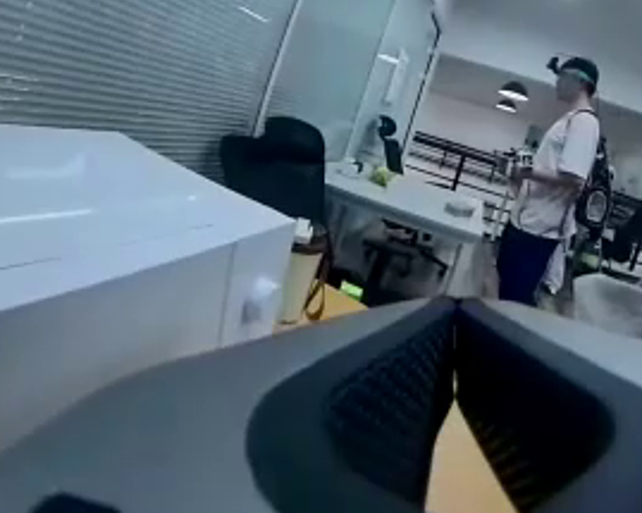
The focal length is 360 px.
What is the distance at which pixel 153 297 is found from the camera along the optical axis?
0.242 meters

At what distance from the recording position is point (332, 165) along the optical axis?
2143mm

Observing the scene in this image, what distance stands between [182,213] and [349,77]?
1.977m

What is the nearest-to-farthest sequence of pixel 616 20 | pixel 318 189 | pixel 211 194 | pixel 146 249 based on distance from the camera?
pixel 146 249
pixel 211 194
pixel 318 189
pixel 616 20

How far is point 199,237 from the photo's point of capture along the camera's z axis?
0.287m

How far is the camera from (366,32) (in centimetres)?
188.0

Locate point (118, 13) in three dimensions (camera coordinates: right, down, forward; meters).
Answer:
(-0.530, -0.519, 0.740)

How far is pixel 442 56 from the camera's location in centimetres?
374.6

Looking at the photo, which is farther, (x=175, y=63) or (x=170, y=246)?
(x=175, y=63)

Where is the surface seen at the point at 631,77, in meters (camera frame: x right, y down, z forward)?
(3.518, -1.876, 2.753)

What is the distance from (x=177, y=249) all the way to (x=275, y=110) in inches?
55.25

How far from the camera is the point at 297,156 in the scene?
149.2cm

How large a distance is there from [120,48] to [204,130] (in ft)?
1.415

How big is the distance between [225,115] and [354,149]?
56.73 inches

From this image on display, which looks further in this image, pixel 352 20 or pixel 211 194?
pixel 352 20

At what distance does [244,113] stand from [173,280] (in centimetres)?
124.7

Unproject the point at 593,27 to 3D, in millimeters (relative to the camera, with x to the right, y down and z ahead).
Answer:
(3039, -2505, 2729)

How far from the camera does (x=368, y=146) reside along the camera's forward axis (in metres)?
2.836

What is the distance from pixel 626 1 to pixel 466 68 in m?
2.184

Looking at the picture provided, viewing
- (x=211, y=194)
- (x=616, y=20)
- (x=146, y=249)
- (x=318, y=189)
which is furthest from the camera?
(x=616, y=20)

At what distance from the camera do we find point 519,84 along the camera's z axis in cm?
360.9

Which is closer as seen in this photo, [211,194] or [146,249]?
[146,249]

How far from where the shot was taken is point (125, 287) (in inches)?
8.53
